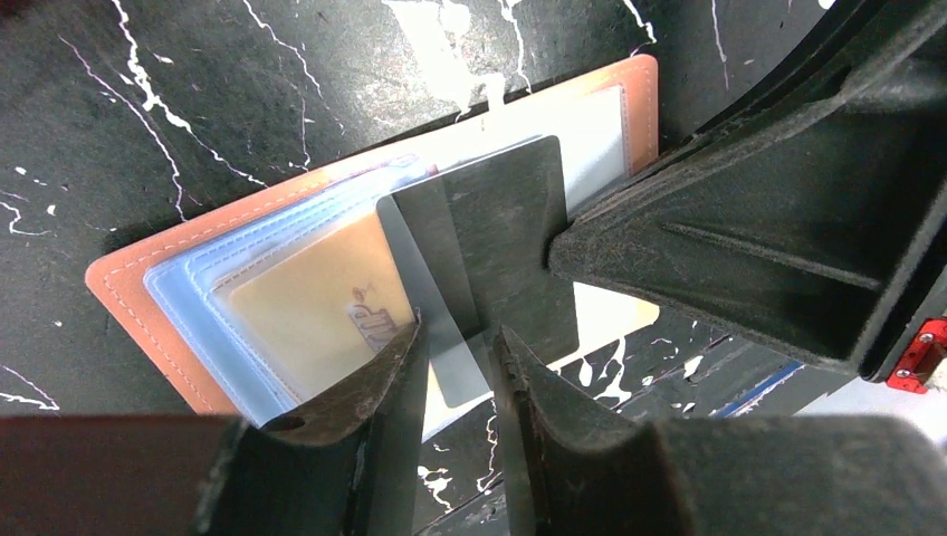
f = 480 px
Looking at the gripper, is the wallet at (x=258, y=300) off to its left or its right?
left
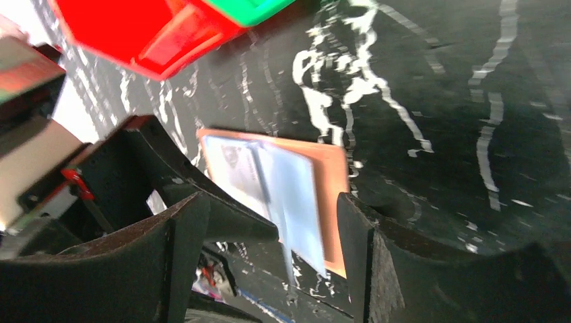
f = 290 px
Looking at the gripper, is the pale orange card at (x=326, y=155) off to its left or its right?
right
